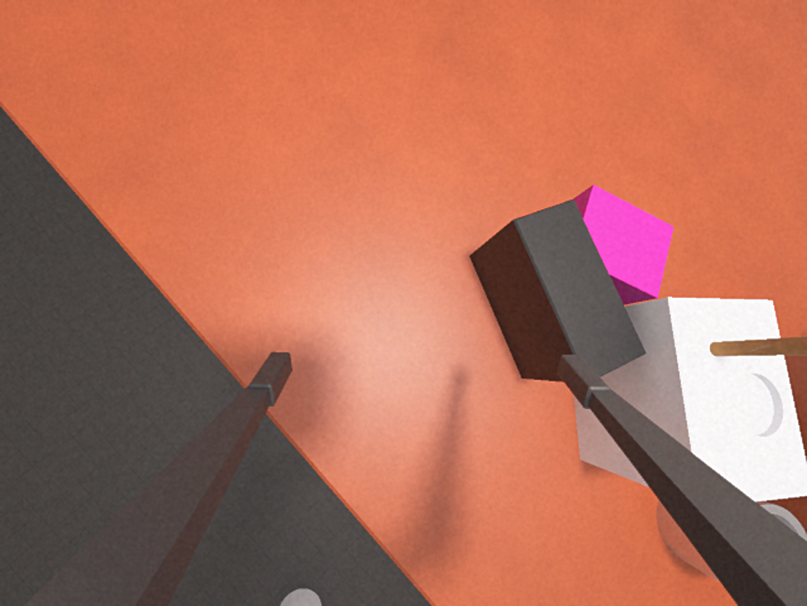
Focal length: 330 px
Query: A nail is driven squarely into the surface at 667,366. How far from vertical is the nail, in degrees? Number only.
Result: 90
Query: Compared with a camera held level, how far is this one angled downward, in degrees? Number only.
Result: 75
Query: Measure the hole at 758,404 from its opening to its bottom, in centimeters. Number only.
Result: 0.3
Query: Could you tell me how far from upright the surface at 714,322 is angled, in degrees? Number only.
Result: 90
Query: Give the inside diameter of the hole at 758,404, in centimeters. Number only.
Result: 2.6
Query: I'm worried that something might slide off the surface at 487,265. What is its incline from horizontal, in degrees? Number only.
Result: 90
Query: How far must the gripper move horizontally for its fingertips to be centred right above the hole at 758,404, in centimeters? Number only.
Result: 14.6
